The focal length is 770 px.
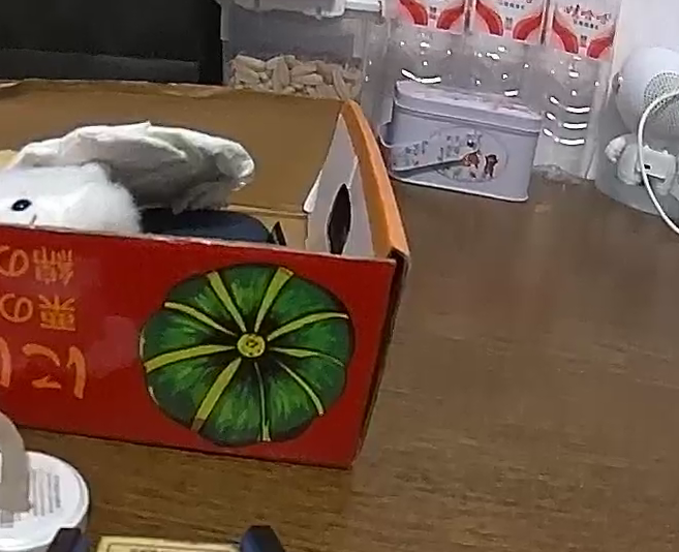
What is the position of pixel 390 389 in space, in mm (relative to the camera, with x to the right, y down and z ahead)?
(19, 41, 282)

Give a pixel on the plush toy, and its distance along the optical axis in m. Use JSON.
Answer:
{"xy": [27, 202], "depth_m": 0.226}

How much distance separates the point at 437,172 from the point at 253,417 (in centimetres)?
35.1

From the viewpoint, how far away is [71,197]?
231mm

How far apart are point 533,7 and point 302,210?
0.287 meters

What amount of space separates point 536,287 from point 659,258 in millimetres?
143

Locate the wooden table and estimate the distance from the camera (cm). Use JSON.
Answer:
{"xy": [628, 424], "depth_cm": 28.7}

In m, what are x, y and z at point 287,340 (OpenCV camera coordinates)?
(-0.014, 0.018, 0.211)

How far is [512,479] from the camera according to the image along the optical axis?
0.244 metres

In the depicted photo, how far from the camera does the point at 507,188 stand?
543mm

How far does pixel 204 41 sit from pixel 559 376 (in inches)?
14.15

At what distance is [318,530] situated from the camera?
0.207 metres

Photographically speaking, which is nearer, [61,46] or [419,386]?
[419,386]

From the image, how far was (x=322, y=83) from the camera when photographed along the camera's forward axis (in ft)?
1.727

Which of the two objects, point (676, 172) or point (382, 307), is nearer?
point (382, 307)

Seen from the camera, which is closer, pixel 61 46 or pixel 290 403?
pixel 290 403

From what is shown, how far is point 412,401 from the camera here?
0.909 feet

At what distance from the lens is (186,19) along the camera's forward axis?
52.7cm

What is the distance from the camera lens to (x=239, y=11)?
51.7 centimetres
